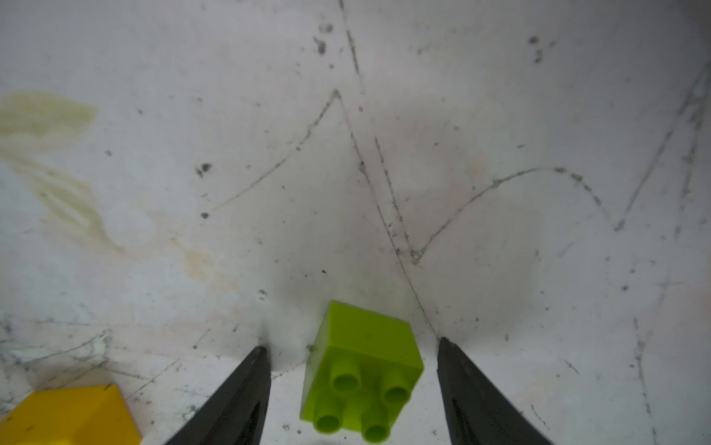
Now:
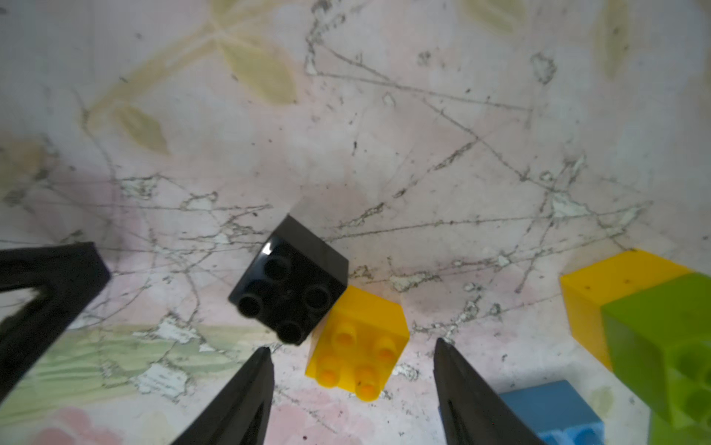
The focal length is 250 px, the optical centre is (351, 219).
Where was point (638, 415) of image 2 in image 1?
out of view
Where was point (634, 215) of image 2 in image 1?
[102, 344]
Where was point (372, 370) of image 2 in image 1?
moved
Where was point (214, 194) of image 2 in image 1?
out of view
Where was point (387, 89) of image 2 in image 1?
out of view
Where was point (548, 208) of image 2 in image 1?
[8, 357]
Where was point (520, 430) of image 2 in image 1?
on the gripper
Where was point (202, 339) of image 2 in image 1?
out of view
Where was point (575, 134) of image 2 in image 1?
out of view
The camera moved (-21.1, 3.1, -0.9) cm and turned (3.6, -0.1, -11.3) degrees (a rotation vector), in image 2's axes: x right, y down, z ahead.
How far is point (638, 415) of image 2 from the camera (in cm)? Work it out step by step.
Same point in image 1: out of view, so can't triangulate
Depth ~ 12.6 cm
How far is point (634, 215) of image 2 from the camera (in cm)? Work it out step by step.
Same point in image 1: (102, 344)
Lens distortion: small, but non-square pixels can throw off triangulation
Depth ~ 9.9 cm
